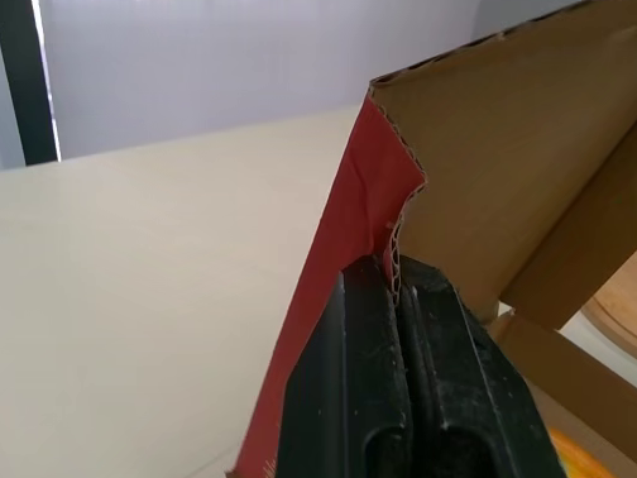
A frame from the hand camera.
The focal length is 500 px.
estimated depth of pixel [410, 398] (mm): 63
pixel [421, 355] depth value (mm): 65
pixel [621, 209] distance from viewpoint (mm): 259
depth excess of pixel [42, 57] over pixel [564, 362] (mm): 234
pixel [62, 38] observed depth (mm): 554
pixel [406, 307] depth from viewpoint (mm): 73
